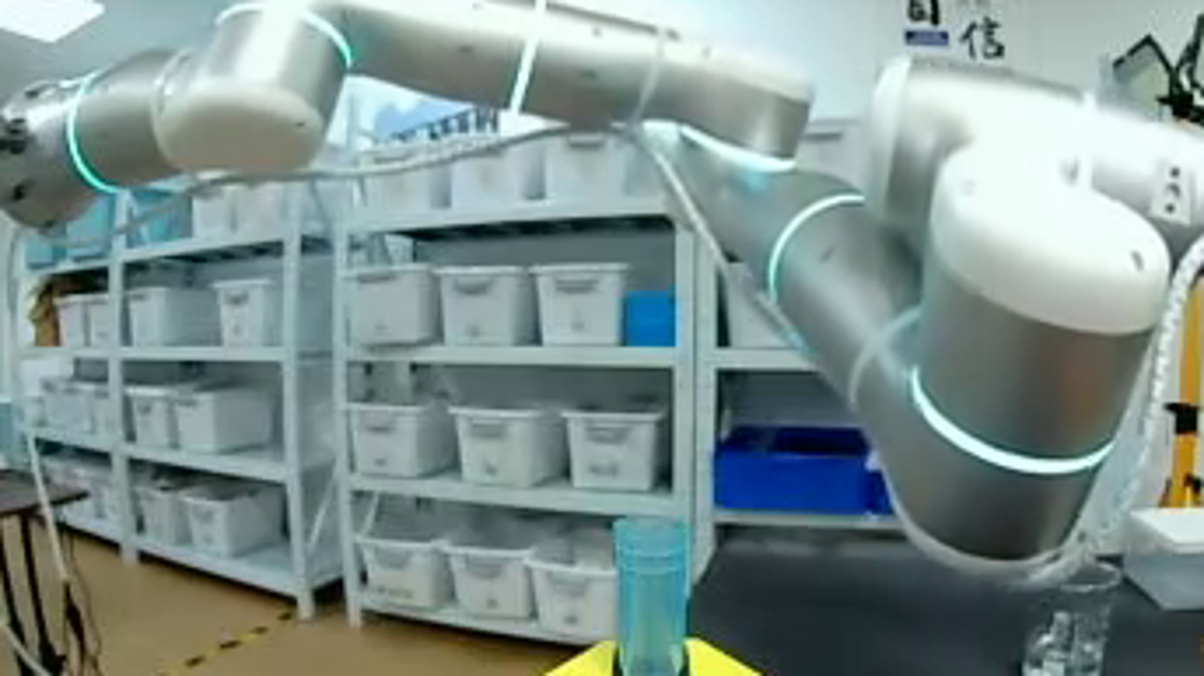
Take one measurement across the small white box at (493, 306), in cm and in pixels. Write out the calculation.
True size ≈ 29.5 cm
Endpoints: (442, 306), (537, 306)
Size in pixels = 537 - 442 = 95 px
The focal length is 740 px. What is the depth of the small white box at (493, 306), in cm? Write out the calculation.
Depth = focal length * true size / size in pixels = 740 * 29.5 / 95 = 229.8 cm
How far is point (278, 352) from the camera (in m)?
2.322
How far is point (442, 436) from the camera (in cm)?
232.7
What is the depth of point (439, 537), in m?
2.276
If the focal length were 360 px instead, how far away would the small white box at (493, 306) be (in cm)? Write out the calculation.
Depth = focal length * true size / size in pixels = 360 * 29.5 / 95 = 111.8 cm
